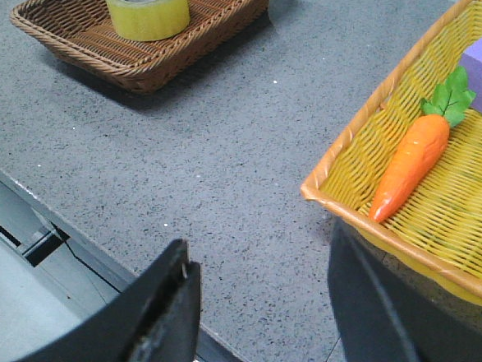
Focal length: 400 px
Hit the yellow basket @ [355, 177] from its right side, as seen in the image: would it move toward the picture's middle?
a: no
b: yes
b
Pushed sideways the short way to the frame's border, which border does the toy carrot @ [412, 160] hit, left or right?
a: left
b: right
b
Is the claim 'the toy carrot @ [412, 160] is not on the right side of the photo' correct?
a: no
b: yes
a
